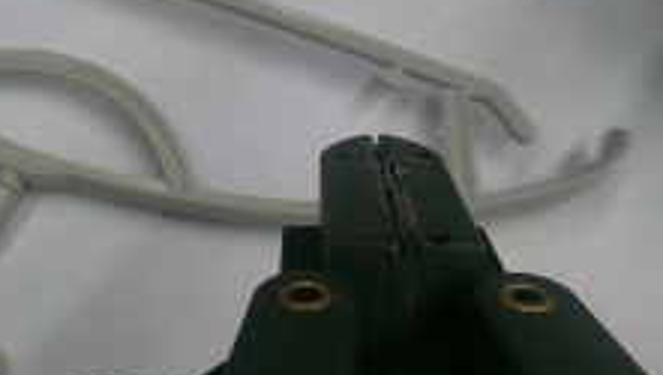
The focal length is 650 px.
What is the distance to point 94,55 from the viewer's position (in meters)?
0.27

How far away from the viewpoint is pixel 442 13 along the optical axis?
0.31 meters

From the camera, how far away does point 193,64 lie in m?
0.27

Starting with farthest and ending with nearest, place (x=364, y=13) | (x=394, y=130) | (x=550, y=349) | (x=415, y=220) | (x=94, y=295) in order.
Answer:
1. (x=364, y=13)
2. (x=394, y=130)
3. (x=94, y=295)
4. (x=415, y=220)
5. (x=550, y=349)

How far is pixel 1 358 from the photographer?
207 millimetres

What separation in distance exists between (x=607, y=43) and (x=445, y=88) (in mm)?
94

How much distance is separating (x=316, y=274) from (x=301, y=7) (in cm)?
23.6

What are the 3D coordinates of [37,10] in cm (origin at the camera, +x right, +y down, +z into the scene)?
(-12.6, -7.6, 27.3)

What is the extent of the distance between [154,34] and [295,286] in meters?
0.23

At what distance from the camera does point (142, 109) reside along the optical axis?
256mm

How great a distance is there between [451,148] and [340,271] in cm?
19.3

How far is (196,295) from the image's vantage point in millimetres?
226

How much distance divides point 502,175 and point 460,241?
7.62 inches

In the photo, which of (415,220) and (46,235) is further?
(46,235)

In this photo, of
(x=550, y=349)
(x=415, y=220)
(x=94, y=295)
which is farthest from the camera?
(x=94, y=295)

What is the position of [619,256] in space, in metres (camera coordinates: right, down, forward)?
(0.113, 0.027, 0.259)

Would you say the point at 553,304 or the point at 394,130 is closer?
the point at 553,304

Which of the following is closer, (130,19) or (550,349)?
(550,349)

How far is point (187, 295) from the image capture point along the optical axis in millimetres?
226

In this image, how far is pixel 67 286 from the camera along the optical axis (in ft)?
0.72

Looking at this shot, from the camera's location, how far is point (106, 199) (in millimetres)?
238

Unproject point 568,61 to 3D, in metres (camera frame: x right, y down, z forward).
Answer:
(0.111, -0.059, 0.305)

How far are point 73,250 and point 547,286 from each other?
7.43 inches
